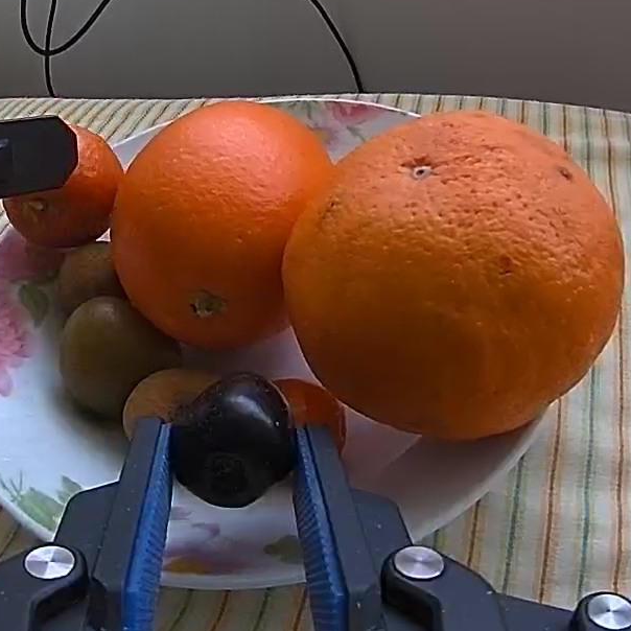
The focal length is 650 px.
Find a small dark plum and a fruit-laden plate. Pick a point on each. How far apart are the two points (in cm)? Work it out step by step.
Small dark plum: at (230, 440), depth ≈ 10.9 cm
Fruit-laden plate: at (26, 440), depth ≈ 16.1 cm
Offset in the image plane ≈ 5.5 cm
Depth offset = 16.1 - 10.9 = 5.2 cm
Total distance = sqrt(offset in the image plane^2 + depth offset^2) = sqrt(5.5^2 + 5.2^2) = 7.6 cm
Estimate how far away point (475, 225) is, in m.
0.105
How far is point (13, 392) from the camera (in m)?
0.175
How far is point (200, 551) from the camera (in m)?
0.127
